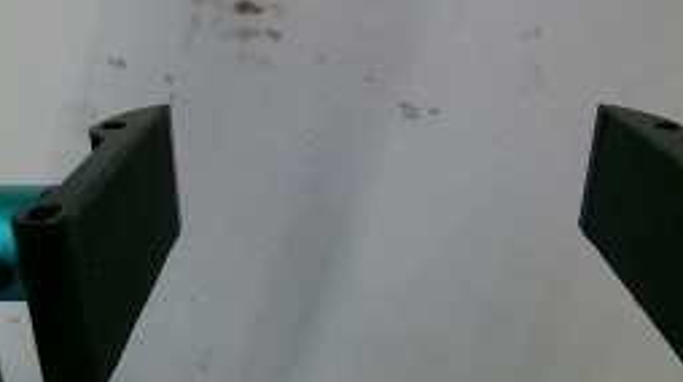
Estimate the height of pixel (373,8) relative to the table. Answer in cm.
about 0.0 cm
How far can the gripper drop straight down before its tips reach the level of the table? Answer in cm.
about 13.3 cm
